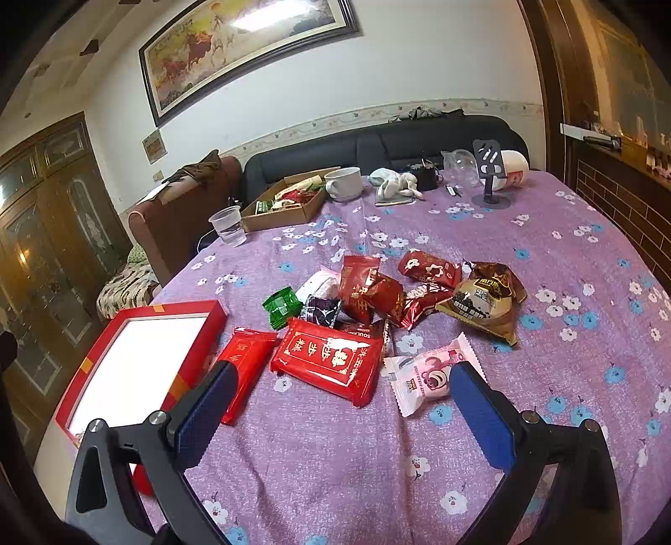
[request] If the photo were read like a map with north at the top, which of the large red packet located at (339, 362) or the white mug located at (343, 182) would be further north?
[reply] The white mug
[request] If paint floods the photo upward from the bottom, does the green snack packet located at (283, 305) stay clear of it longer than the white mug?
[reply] No
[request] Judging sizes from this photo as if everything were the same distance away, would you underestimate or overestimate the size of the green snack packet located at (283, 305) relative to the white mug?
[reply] Overestimate
